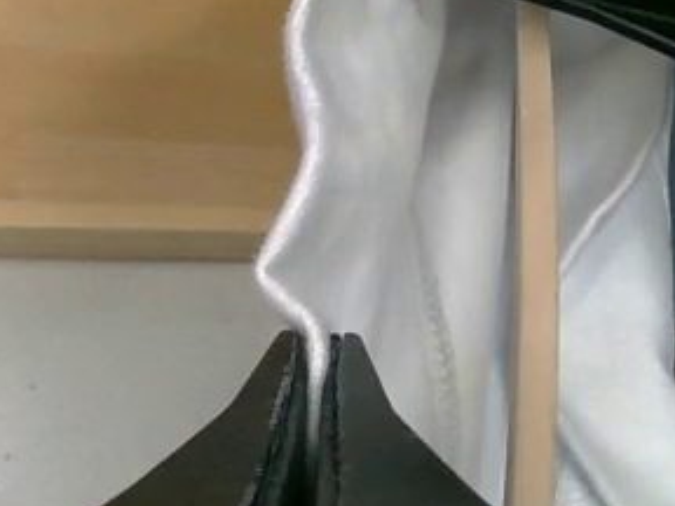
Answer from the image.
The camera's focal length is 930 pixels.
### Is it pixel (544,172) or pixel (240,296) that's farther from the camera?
pixel (240,296)

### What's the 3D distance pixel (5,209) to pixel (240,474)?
44.3 cm

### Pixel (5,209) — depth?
49.6 cm

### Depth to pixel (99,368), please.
53.2 cm

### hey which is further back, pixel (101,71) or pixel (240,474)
pixel (101,71)

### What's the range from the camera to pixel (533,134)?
17.8 cm

